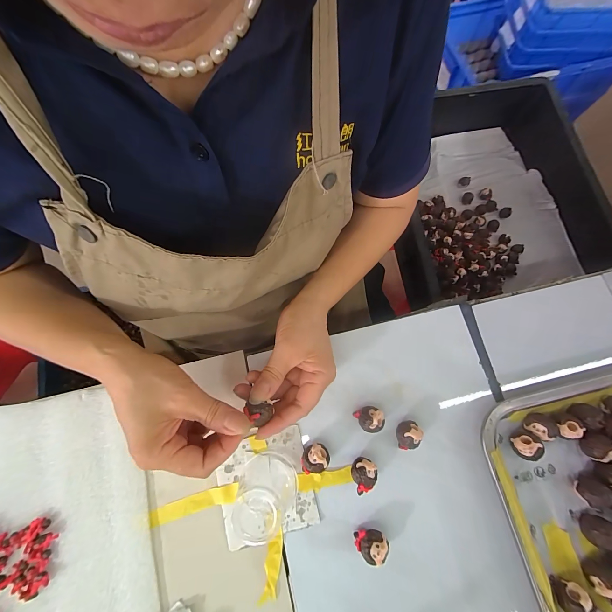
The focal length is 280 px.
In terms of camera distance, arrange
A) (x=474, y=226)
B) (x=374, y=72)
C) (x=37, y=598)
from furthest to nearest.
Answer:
(x=474, y=226) → (x=37, y=598) → (x=374, y=72)

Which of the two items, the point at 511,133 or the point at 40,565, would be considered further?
the point at 511,133

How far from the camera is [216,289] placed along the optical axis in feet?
0.720

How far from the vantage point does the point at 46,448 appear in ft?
0.925

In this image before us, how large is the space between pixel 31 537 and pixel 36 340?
0.191 meters

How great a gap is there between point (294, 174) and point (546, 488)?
38.1 cm

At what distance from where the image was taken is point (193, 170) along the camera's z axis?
0.622ft

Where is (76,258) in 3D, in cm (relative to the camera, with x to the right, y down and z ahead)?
(-17.3, -3.6, 21.1)

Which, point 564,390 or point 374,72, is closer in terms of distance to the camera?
point 374,72

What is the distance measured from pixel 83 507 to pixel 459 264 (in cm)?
70.9

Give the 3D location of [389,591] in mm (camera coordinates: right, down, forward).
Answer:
(77, 262, 256)

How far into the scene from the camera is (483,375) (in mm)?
304

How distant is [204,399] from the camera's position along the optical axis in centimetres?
21.6

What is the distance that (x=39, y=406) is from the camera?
292mm

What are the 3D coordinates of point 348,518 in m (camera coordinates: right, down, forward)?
(0.041, 0.208, 0.273)

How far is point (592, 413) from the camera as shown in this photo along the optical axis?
0.280m

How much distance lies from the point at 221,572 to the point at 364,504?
0.148 m

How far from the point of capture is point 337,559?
265 millimetres

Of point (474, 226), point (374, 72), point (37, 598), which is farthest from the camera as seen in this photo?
point (474, 226)

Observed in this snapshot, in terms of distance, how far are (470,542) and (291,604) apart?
0.175 metres

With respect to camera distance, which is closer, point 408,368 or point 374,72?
point 374,72

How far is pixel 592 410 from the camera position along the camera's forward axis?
28.2 centimetres

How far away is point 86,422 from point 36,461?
2.23 inches
